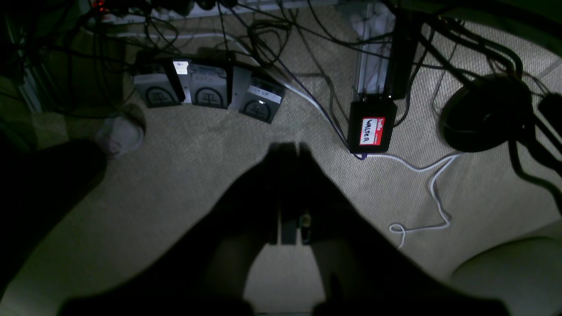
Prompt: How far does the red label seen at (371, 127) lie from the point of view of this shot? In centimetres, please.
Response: about 59.2cm

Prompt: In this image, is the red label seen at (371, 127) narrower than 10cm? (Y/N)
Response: Y

